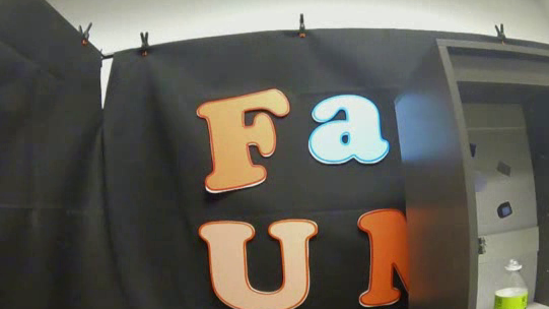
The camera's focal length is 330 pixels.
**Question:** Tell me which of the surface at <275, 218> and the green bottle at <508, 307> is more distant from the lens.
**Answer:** It's the surface at <275, 218>.

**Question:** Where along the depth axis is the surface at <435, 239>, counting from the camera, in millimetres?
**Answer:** Close to 543 millimetres.

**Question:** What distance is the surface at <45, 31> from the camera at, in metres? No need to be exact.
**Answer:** That's 0.66 metres.

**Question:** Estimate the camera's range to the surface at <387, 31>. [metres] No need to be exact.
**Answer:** Around 1.09 metres.

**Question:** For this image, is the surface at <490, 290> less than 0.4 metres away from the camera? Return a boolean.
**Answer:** False

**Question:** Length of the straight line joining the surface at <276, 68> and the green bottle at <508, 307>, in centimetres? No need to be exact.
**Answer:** Straight line: 100 centimetres.

